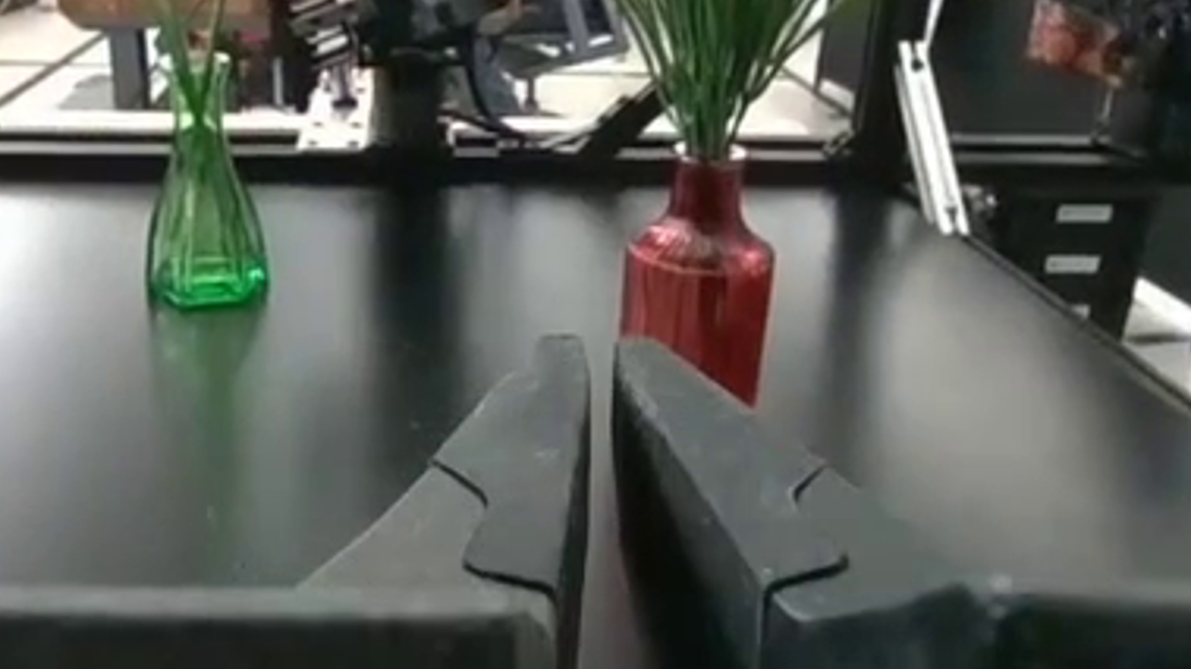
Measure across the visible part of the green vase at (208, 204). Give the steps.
Real size ≈ 11.1 cm
Edges: (208, 98), (208, 306)
Size in pixels = 306 − 98 = 208 px
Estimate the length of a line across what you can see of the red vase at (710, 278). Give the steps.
Real size ≈ 5.7 cm
Edges: (628, 268), (771, 286)
Size in pixels = √((771 − 628)² + (286 − 268)²) = 144 px
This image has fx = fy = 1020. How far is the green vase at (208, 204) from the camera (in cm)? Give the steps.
Distance = focal length × real size / size in pixels = 1020 × 11.1 / 208 = 54.4 cm
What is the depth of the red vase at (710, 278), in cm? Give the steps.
Distance = focal length × real size / size in pixels = 1020 × 5.7 / 144 = 40.4 cm
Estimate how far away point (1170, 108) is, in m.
0.81
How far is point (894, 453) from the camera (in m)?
0.43
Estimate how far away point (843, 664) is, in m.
0.05
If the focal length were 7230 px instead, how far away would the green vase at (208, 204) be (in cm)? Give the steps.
Distance = focal length × real size / size in pixels = 7230 × 11.1 / 208 = 385.8 cm
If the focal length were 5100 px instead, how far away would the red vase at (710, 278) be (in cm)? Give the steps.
Distance = focal length × real size / size in pixels = 5100 × 5.7 / 144 = 201.9 cm
